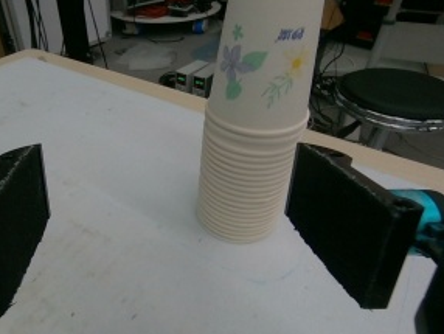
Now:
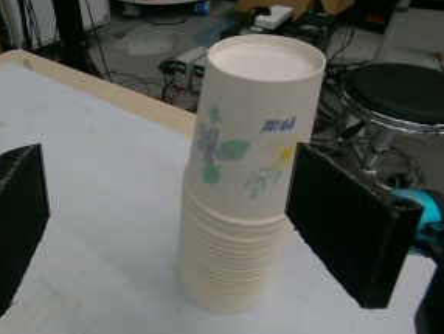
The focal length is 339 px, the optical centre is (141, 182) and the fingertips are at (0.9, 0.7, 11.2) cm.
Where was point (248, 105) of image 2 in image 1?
[266, 16]
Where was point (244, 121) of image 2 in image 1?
[262, 33]
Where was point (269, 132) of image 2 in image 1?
[283, 41]
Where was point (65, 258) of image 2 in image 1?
[92, 204]
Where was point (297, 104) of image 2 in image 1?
[305, 16]
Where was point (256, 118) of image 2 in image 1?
[273, 28]
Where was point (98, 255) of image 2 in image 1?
[122, 201]
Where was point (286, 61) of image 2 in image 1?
out of view
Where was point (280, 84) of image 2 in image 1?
out of view
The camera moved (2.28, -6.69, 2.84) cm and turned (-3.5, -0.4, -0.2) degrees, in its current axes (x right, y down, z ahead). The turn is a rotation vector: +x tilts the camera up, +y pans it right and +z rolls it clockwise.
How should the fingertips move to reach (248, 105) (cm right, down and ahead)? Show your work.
In image 1: (266, 16)
Lens distortion: small
With the camera's turn undone = (266, 16) rotated by (3.5, 0.4, 0.2) degrees = (273, -11)
Parallax in y = -11 - 105 = -116 px
Pixels from centre = -11 - 182 = -193 px
Depth = (focal length * move down - pixels from centre * move ahead) / parallax = (339 * (-6.69) - (-193) * 2.84) / (-116) = (-2267.91 - (-548.12)) / (-116) = -1719.79 / (-116) = 14.8 cm
Right of the camera = (x - centre x) * depth / focal length = (248 - 141) * 14.8 / 339 = 4.7 cm
Down from the camera = (y - centre y) * depth / focal length = (105 - 182) * 14.8 / 339 = -3.4 cm
From the fingertips = (right, down, depth) - fingertips = (4.7, -3.4, 14.8) - (0.9, 0.7, 11.2) = (3.8, -4.1, 3.6) cm
Between the fingers? no
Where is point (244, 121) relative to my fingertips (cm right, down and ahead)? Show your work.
In image 1: (262, 33)
Lens distortion: small
With the camera's turn undone = (262, 33) rotated by (3.5, 0.4, 0.2) degrees = (269, 8)
Parallax in y = 8 - 121 = -113 px
Pixels from centre = 8 - 182 = -174 px
Depth = (focal length * move down - pixels from centre * move ahead) / parallax = (339 * (-6.69) - (-174) * 2.84) / (-113) = (-2267.91 - (-494.16)) / (-113) = -1773.75 / (-113) = 15.7 cm
Right of the camera = (x - centre x) * depth / focal length = (244 - 141) * 15.7 / 339 = 4.8 cm
Down from the camera = (y - centre y) * depth / focal length = (121 - 182) * 15.7 / 339 = -2.8 cm
From the fingertips = (right, down, depth) - fingertips = (4.8, -2.8, 15.7) - (0.9, 0.7, 11.2) = (3.9, -3.5, 4.5) cm
Between the fingers? no
